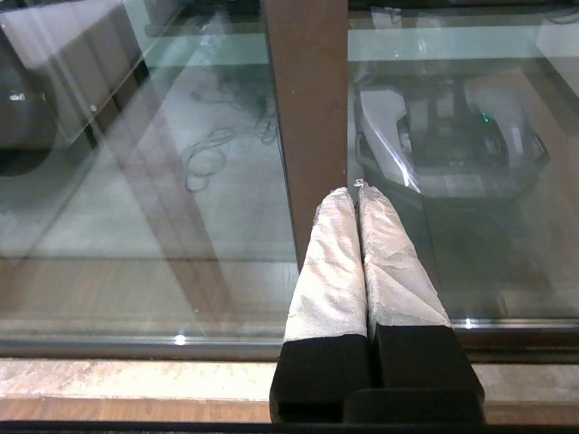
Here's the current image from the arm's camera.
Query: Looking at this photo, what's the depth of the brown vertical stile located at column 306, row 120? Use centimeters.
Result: 45.8
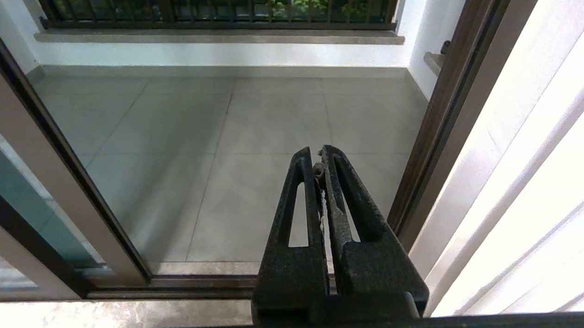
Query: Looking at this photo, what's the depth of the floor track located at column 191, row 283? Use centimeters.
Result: 97.6
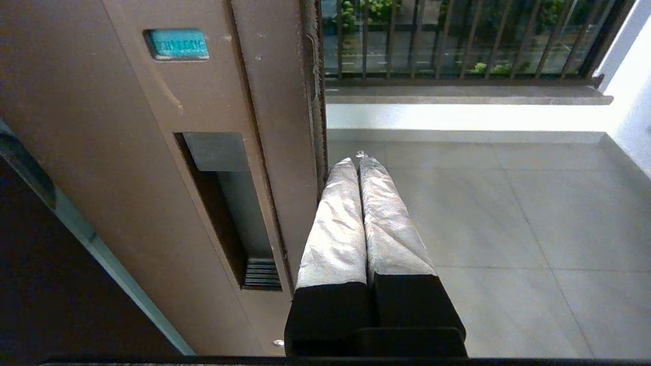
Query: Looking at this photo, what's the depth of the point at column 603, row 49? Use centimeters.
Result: 160.0
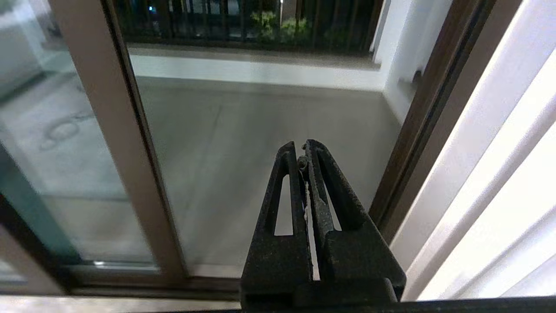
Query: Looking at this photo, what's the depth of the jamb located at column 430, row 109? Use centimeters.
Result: 55.4
